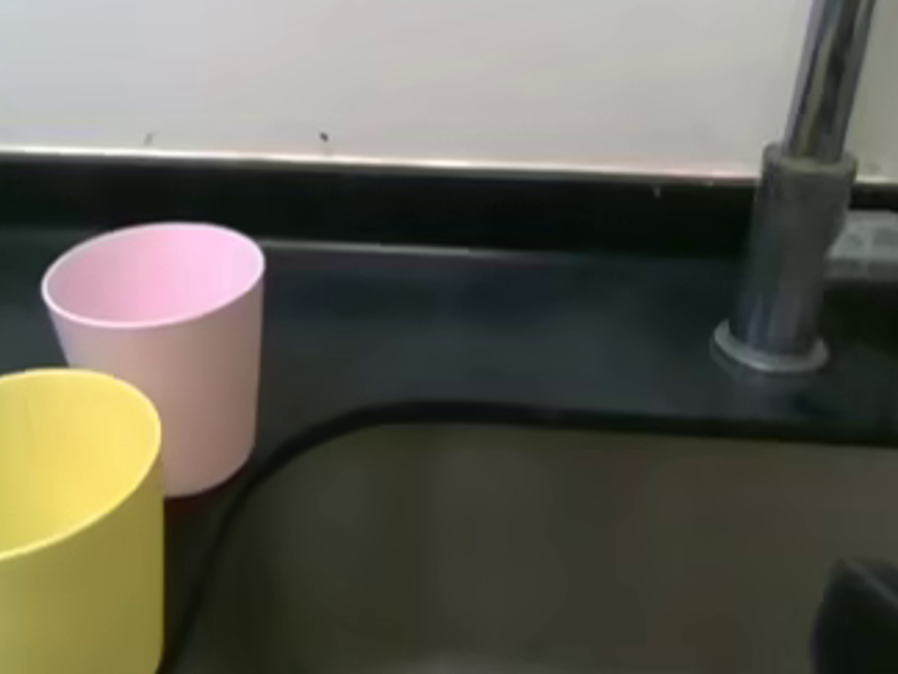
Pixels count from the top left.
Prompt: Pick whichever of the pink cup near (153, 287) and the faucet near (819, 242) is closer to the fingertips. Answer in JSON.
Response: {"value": "pink cup"}

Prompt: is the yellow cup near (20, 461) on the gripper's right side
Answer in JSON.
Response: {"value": false}

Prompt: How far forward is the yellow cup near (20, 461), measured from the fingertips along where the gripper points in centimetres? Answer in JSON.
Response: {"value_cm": 13.8}

